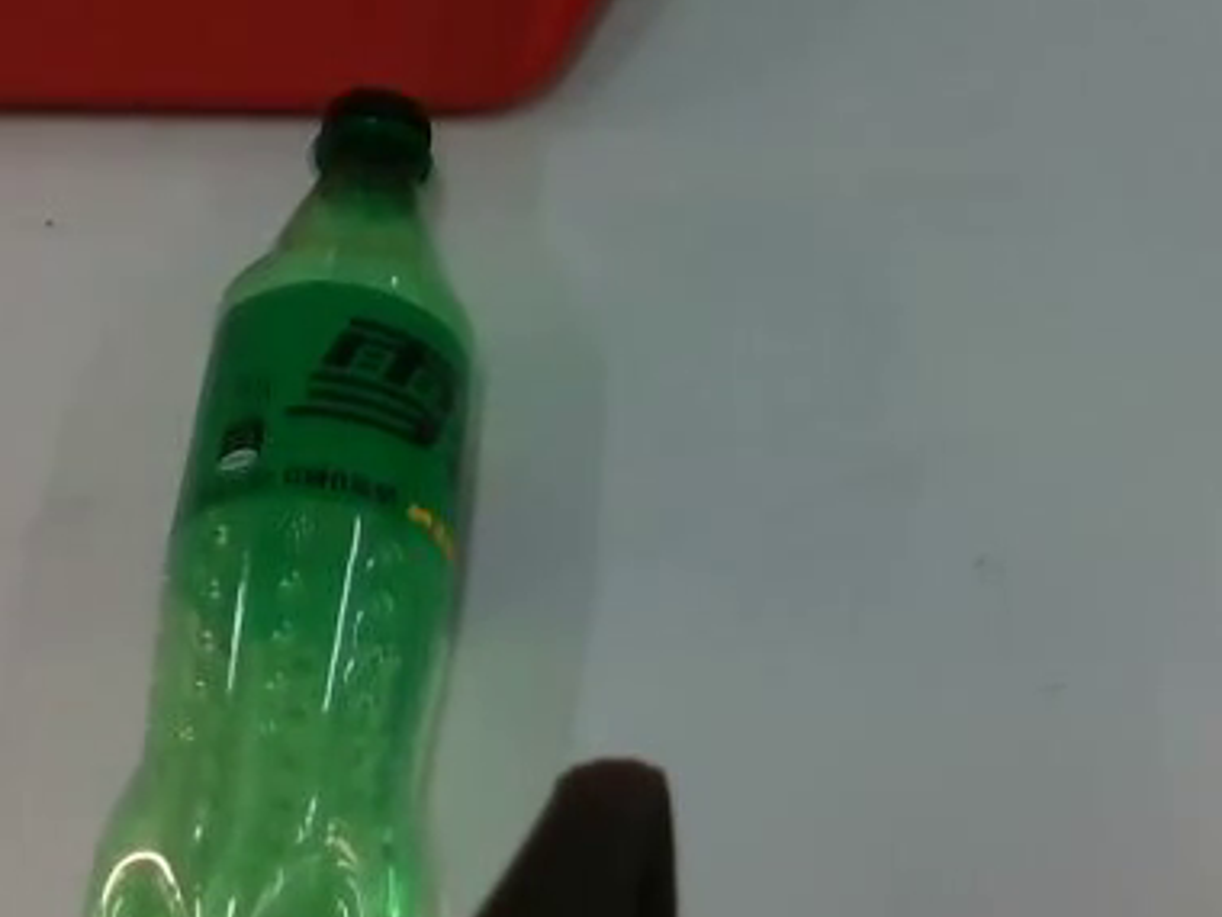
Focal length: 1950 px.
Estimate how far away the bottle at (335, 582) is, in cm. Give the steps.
Real size ≈ 6.2 cm
Endpoints: (171, 545), (456, 610)
Apparent size = √((456 - 171)² + (610 - 545)²) = 292 px
Distance = focal length · real size / apparent size = 1950 · 6.2 / 292 = 41.4 cm
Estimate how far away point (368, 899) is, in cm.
38.9
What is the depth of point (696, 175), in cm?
55.5
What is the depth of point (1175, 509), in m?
0.477
